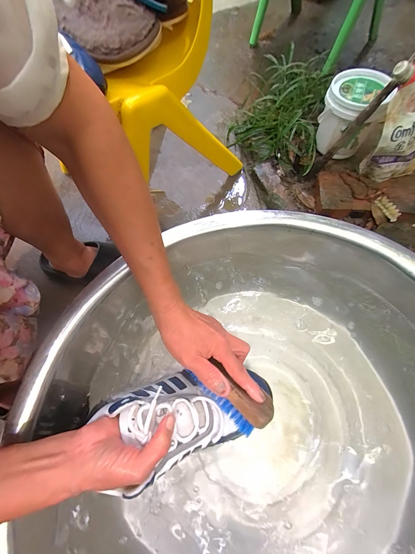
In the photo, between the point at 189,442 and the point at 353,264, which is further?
the point at 353,264

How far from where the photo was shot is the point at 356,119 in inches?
18.21

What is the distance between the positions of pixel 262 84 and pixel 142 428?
2.641ft

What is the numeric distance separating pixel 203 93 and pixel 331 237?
0.658 metres

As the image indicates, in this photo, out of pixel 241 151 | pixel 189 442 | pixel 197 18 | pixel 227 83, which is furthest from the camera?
pixel 227 83

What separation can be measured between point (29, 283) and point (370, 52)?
1.110m

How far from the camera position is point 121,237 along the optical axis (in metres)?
0.258

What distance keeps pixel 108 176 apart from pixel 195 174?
22.75 inches

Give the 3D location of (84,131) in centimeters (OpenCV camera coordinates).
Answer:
(-10.8, -12.7, 20.9)

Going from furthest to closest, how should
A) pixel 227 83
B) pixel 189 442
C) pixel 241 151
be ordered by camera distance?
pixel 227 83 → pixel 241 151 → pixel 189 442

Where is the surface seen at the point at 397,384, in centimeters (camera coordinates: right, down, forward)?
(30.1, 17.0, 37.9)

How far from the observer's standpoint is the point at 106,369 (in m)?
0.383

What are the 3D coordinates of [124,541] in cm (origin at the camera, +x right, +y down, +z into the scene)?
(-10.4, 33.3, 30.2)

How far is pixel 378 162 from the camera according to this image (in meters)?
0.491

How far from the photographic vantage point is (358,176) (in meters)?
0.542

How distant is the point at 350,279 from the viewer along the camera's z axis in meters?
0.408

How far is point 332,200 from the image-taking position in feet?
1.745

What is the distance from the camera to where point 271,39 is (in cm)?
83.2

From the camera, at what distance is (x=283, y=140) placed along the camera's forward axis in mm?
573

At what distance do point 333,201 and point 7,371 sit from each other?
639mm

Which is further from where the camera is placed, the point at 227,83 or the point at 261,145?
the point at 227,83

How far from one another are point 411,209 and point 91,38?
2.091ft

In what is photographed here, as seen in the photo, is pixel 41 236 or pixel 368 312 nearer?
pixel 41 236
